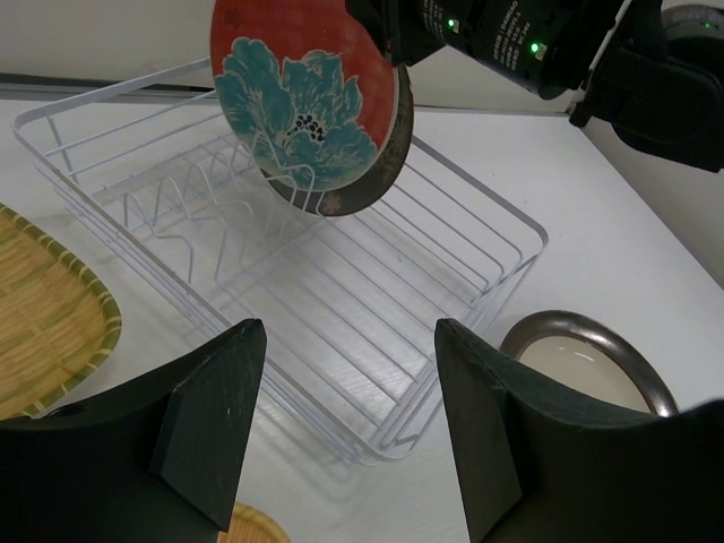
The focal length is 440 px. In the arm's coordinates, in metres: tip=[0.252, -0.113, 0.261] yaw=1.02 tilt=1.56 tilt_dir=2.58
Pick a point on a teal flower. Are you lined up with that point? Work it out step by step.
Teal flower: pixel (302, 104)
Going straight down, the gripper lands at: (270, 496)
Offset right in the image ≈ -0.023 m (measured in the arm's xy plane; from this camera angle, the point appears right of the landing spot)
Offset up in the image ≈ 0.307 m
Image right, in the arm's axes = (cos(yaw), sin(yaw)) = (cos(1.02), sin(1.02)) = (0.523, 0.852)
Image up, in the arm's axes = (-sin(yaw), cos(yaw)) = (-0.852, 0.523)
Move = offset right × image right + offset up × image up = -0.023 × (0.523, 0.852) + 0.307 × (-0.852, 0.523) = (-0.274, 0.141) m
Target = tip + move = (0.252, -0.113) + (-0.274, 0.141) = (-0.022, 0.028) m
Length of the move = √((-0.274)² + 0.141²) = 0.308 m
Lined up (within 0.02 m)? 0.308 ≥ 0.02, so no
